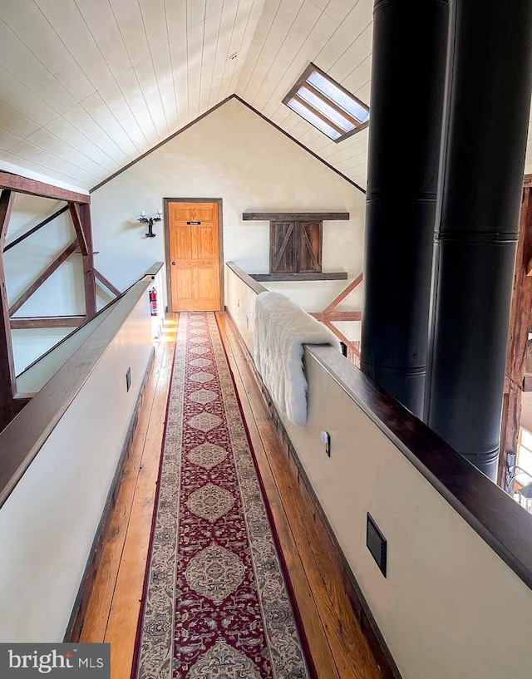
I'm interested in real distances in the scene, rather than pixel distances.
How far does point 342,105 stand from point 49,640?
600 centimetres

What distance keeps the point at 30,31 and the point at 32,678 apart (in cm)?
286

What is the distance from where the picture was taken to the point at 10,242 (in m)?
7.48

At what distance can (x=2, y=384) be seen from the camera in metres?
4.23

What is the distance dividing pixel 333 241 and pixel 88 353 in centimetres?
678

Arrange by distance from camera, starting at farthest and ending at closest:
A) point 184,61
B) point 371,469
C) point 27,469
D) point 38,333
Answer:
point 38,333 → point 184,61 → point 371,469 → point 27,469

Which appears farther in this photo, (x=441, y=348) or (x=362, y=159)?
(x=362, y=159)

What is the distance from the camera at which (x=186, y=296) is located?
27.2ft

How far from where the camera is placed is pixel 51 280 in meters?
7.71

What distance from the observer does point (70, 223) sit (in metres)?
7.65

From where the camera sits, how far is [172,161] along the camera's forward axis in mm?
7777

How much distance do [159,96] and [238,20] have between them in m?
1.19

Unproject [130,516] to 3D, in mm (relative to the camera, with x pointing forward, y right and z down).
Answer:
(2396, -649, 850)

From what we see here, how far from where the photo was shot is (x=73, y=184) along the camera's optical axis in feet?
21.9

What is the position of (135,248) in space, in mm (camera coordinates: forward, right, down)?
(7945, -2084, -1456)

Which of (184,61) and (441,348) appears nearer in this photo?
(441,348)

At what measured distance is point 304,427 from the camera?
8.09ft

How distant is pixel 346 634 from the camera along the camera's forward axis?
5.46 ft

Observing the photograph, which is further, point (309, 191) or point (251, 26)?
point (309, 191)

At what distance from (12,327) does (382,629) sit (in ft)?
24.5

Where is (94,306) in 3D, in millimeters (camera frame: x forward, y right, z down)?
(7758, -2668, -517)

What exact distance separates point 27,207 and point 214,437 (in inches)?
224

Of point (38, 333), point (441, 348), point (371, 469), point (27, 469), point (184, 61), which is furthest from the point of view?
point (38, 333)
